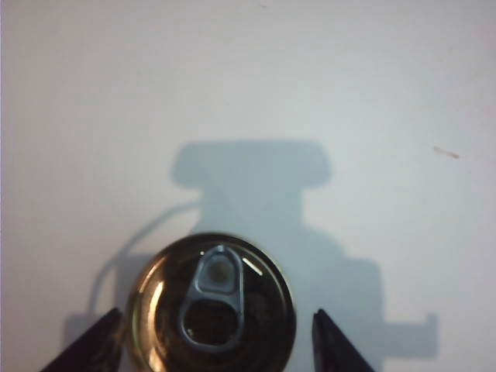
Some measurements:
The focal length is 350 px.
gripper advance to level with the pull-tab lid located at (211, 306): 0.5 in
